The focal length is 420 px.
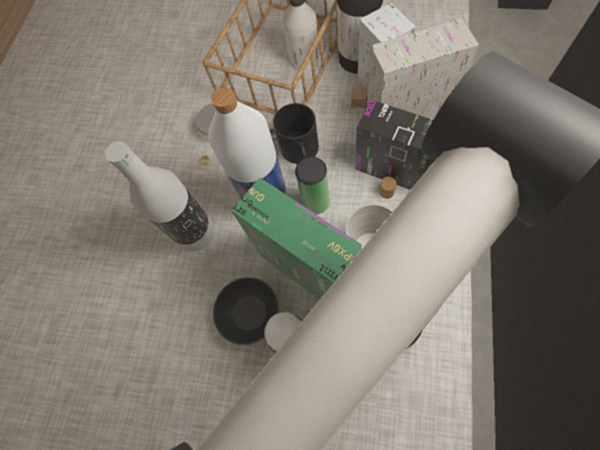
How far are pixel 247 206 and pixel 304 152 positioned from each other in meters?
0.226

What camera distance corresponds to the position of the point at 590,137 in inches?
9.18

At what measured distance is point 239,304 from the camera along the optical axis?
2.445 feet

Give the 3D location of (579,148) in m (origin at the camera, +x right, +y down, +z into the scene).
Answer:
(0.159, -0.043, 0.233)

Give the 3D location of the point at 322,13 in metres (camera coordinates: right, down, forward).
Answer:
(0.055, -0.507, 0.977)

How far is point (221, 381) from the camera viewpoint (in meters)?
0.708

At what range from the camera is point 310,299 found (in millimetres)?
740

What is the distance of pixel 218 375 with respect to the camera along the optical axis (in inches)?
28.00

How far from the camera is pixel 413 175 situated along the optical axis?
73.6cm

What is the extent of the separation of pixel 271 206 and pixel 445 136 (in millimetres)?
327

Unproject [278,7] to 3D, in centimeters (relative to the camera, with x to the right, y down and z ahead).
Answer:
(-5.3, -52.7, 98.7)

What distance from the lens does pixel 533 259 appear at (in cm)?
118.4

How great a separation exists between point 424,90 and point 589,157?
1.694 ft

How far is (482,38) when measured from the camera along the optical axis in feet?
6.389

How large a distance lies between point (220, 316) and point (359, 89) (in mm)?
522

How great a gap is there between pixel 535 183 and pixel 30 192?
944 millimetres

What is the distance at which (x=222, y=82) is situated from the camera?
0.920m
